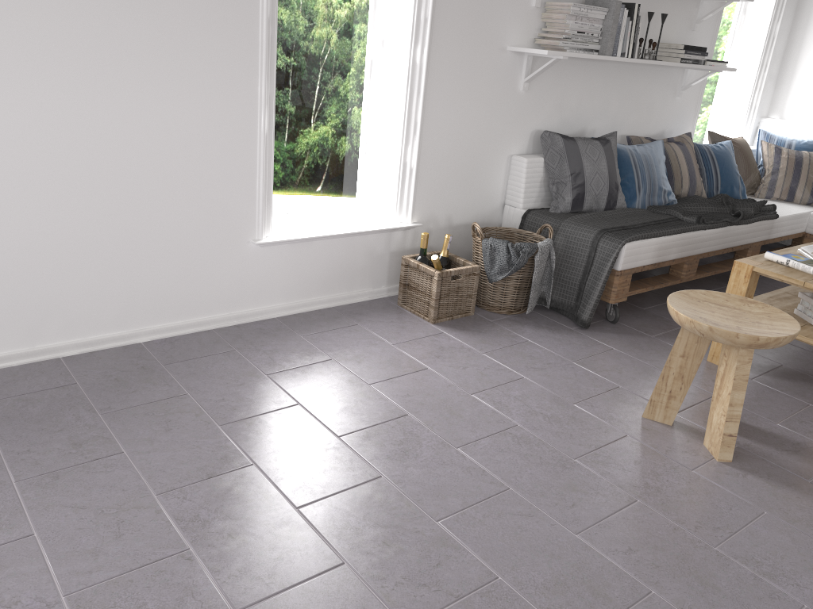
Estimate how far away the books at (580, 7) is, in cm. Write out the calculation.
Edges: (544, 6), (608, 9)
Real span ≈ 32.7 cm
Apparent span = √((608 − 544)² + (9 − 6)²) = 64 px
Focal length ≈ 700 px
Depth = focal length × real span / apparent span = 700 × 32.7 / 64 = 357.7 cm
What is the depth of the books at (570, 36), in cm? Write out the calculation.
Edges: (541, 34), (600, 38)
Real span ≈ 31.0 cm
Apparent span = √((600 − 541)² + (38 − 34)²) = 59 px
Depth = focal length × real span / apparent span = 700 × 31.0 / 59 = 367.8 cm
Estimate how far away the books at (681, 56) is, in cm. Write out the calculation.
Edges: (657, 56), (705, 58)
Real span ≈ 29.5 cm
Apparent span = √((705 − 657)² + (58 − 56)²) = 48 px
Depth = focal length × real span / apparent span = 700 × 29.5 / 48 = 430.2 cm
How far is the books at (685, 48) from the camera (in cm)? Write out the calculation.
Edges: (659, 45), (707, 50)
Real span ≈ 29.1 cm
Apparent span = √((707 − 659)² + (50 − 45)²) = 48 px
Depth = focal length × real span / apparent span = 700 × 29.1 / 48 = 424.4 cm
